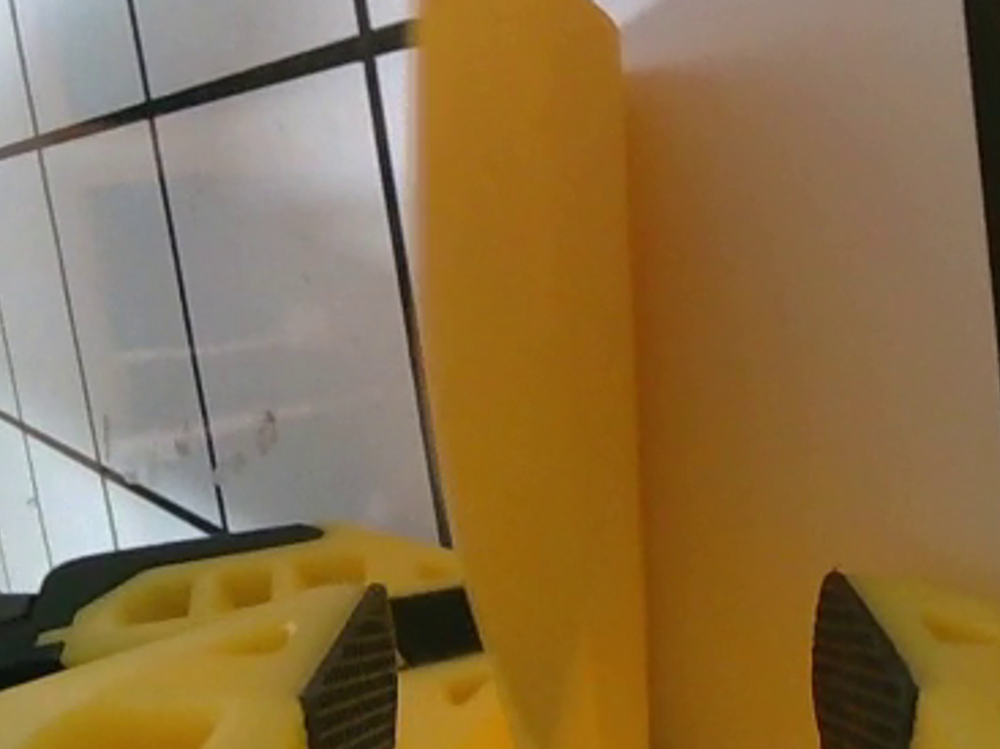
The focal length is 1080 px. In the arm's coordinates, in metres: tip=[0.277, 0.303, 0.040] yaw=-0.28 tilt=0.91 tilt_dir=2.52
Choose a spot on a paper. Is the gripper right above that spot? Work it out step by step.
Paper: pixel (532, 393)
Going straight down, the gripper lands at: (816, 533)
Offset right in the picture: about -0.013 m
Offset up in the picture: about 0.018 m
Picture right, in the arm's axes = (cos(yaw), sin(yaw)) = (cos(-0.28), sin(-0.28)) = (0.961, -0.276)
Picture up, in the arm's axes = (-sin(yaw), cos(yaw)) = (0.276, 0.961)
Move = offset right * picture right + offset up * picture up = -0.013 * (0.961, -0.276) + 0.018 * (0.276, 0.961) = (-0.008, 0.021) m
New position = tip + move = (0.277, 0.303) + (-0.008, 0.021) = (0.269, 0.324) m
Distance to move = sqrt((-0.008)^2 + 0.021^2) = 0.022 m
Lined up (within 0.02 m)? 0.022 >= 0.02, so no
